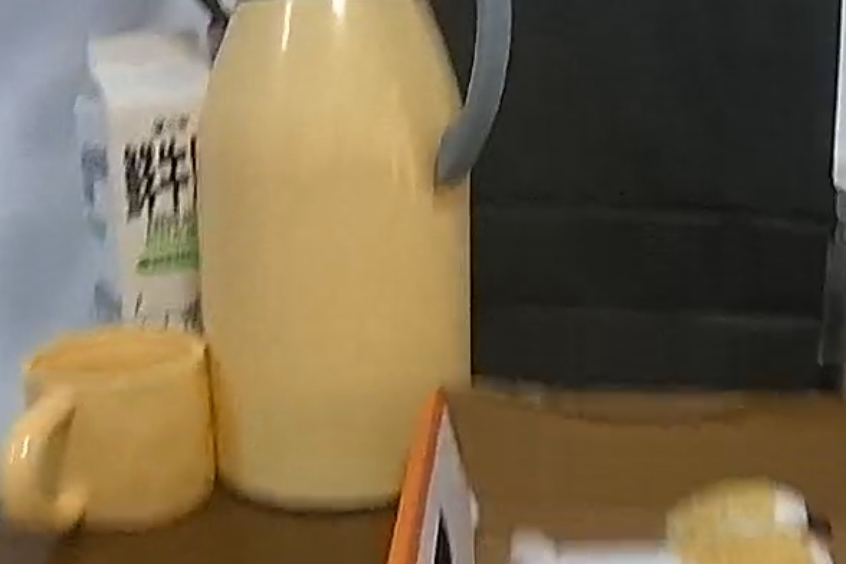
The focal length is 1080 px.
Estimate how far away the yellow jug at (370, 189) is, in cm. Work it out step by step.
Real span ≈ 12.9 cm
Edges: (201, 170), (467, 201)
Span in pixels = √((467 - 201)² + (201 - 170)²) = 268 px
Distance = focal length · real span / span in pixels = 1080 · 12.9 / 268 = 52.0 cm
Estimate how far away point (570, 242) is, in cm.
64.1
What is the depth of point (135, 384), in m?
0.49
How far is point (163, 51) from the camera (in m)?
0.56
